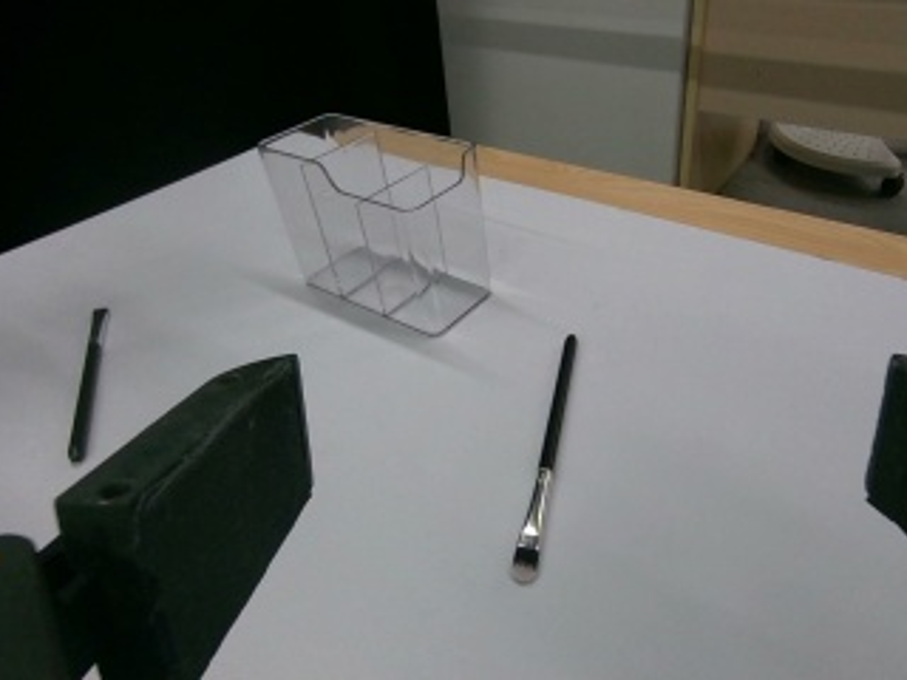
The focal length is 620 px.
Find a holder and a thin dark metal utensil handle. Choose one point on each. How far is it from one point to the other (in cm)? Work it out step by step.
Holder: pixel (372, 179), depth ≈ 39.8 cm
Thin dark metal utensil handle: pixel (568, 347), depth ≈ 35.0 cm
Offset in the image plane ≈ 16.4 cm
Depth offset = 39.8 - 35.0 = 4.8 cm
Total distance = √(offset in the image plane² + depth offset²) = √(16.4² + 4.8²) = 17.1 cm
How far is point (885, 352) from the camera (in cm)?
33.8
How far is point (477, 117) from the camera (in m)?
1.795
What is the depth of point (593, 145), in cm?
166.1
